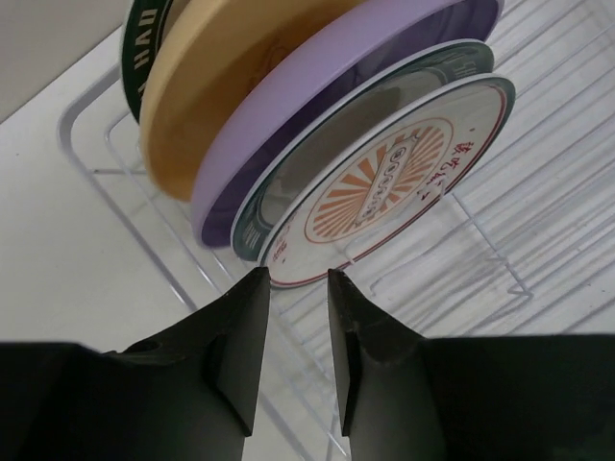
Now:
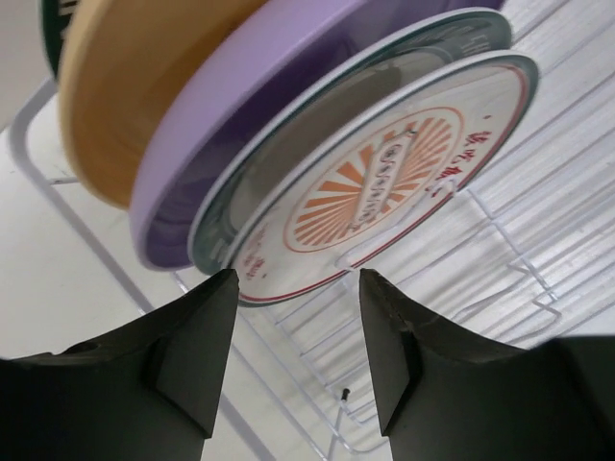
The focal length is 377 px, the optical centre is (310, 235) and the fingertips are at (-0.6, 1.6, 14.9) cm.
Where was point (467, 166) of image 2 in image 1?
[452, 173]
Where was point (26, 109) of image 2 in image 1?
[76, 104]
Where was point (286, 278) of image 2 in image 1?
[302, 265]
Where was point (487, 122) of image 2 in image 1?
[471, 134]
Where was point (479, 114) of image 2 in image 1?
[466, 127]
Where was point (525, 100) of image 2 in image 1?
[502, 116]
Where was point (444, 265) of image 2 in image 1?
[429, 262]
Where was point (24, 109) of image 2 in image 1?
[74, 104]
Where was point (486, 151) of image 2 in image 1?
[469, 160]
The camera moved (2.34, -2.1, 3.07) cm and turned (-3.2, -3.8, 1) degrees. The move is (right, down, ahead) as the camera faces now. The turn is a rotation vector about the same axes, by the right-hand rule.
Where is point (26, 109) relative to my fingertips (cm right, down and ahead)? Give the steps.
In image 1: (76, 104)
Lens distortion: small
With the camera's turn undone = (76, 104) rotated by (3.2, 3.8, -1) degrees = (103, 89)
Parallax in x = 103 - 26 = 77 px
Pixels from centre = 103 - 310 = -207 px
Depth = (focal length * move right - pixels from centre * move ahead) / parallax = (377 * 2.34 - (-207) * 3.07) / 77 = (882.18 - (-635.49)) / 77 = 1517.67 / 77 = 19.7 cm
Right of the camera ≈ -15.0 cm
Down from the camera ≈ -6.7 cm
From the fingertips = (right, down, depth) - fingertips = (-15.0, -6.7, 19.7) - (-0.6, 1.6, 14.9) = (-14.4, -8.3, 4.8) cm
If I closed now, would that point be between the fingertips? no
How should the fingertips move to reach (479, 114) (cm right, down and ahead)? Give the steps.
In image 1: (466, 127)
Lens distortion: small
With the camera's turn undone = (466, 127) rotated by (3.2, 3.8, -1) degrees = (497, 97)
Parallax in x = 497 - 479 = 18 px
Pixels from centre = 497 - 310 = 187 px
Depth = (focal length * move right - pixels from centre * move ahead) / parallax = (377 * 2.34 - 187 * 3.07) / 18 = (882.18 - 574.09) / 18 = 308.09 / 18 = 17.1 cm
Right of the camera = (x - centre x) * depth / focal length = (479 - 310) * 17.1 / 377 = 7.7 cm
Down from the camera = (y - centre y) * depth / focal length = (114 - 235) * 17.1 / 377 = -5.5 cm
From the fingertips = (right, down, depth) - fingertips = (7.7, -5.5, 17.1) - (-0.6, 1.6, 14.9) = (8.3, -7.1, 2.2) cm
If I closed now, would that point be between the fingertips? no
